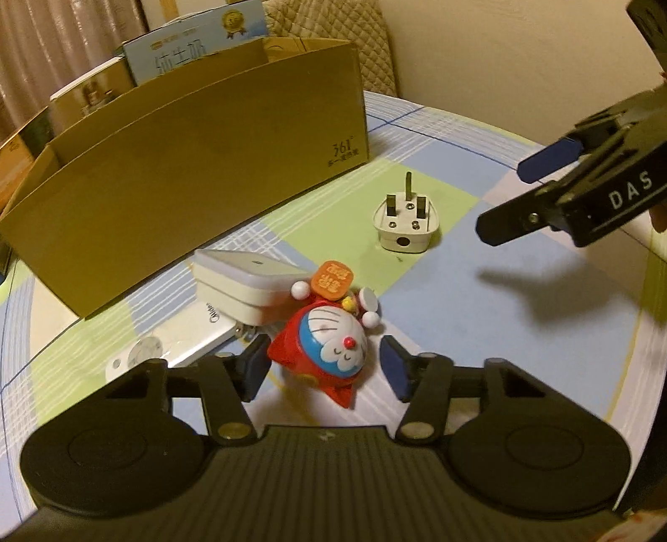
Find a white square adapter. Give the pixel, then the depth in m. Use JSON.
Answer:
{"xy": [246, 284], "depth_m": 0.150}

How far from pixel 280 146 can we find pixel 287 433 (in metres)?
0.23

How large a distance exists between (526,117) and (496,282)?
2.466 ft

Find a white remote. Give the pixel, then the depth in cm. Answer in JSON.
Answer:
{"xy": [174, 347], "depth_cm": 18.1}

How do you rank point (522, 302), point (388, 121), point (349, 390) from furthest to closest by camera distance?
point (388, 121) → point (522, 302) → point (349, 390)

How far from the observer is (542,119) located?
625 mm

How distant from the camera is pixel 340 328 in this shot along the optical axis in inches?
5.56

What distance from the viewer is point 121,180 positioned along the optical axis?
0.593 ft

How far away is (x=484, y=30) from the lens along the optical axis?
1.851 feet

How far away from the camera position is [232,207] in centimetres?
25.5

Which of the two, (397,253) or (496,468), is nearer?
(496,468)

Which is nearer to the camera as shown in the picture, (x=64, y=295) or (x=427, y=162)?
(x=64, y=295)

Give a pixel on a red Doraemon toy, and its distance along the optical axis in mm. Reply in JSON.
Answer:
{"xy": [329, 343], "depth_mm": 138}

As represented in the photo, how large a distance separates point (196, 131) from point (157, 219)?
7.7cm

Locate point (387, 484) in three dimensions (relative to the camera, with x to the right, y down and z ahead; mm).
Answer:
(10, 38, 46)

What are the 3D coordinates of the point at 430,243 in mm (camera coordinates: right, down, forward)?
(73, -20, 227)

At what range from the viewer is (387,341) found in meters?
0.13

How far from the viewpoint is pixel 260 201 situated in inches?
10.57

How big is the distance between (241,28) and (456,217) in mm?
499

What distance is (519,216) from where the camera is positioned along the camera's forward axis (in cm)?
13.1
